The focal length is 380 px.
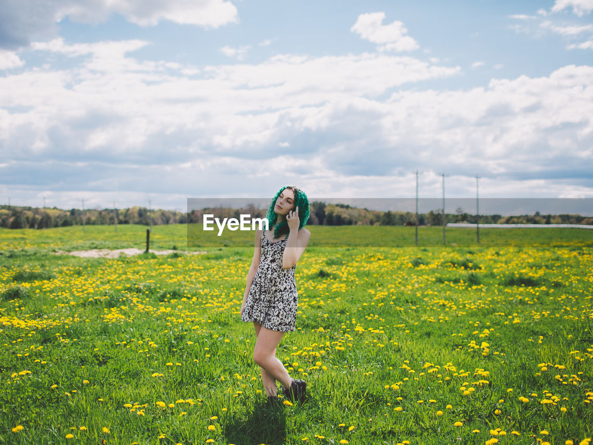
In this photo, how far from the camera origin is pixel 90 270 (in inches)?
597

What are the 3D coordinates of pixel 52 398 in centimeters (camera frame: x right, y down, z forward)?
(-301, 218, 460)

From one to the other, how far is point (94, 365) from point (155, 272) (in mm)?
9585

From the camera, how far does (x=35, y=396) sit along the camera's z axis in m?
4.62

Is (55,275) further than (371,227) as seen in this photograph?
No

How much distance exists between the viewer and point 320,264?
17.5 meters

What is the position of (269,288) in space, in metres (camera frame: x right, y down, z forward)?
(-0.32, 0.77, 4.37)

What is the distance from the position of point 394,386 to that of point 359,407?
0.62 metres

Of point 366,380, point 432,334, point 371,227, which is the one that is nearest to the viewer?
point 366,380

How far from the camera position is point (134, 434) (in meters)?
3.80

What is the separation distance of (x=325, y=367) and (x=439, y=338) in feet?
9.79

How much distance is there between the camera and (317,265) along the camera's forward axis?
56.1 feet

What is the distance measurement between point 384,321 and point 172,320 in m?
4.56

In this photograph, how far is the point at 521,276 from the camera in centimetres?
1318

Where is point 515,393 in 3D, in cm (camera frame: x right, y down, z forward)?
(277, 218, 487)

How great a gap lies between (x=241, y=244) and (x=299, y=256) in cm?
2751

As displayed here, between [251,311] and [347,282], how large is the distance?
8869mm

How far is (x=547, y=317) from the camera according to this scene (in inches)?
340

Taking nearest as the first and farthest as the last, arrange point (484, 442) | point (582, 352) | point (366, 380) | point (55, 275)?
1. point (484, 442)
2. point (366, 380)
3. point (582, 352)
4. point (55, 275)

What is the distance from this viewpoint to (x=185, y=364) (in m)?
5.50

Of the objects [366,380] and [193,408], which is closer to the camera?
[193,408]

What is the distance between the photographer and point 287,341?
6.92 m
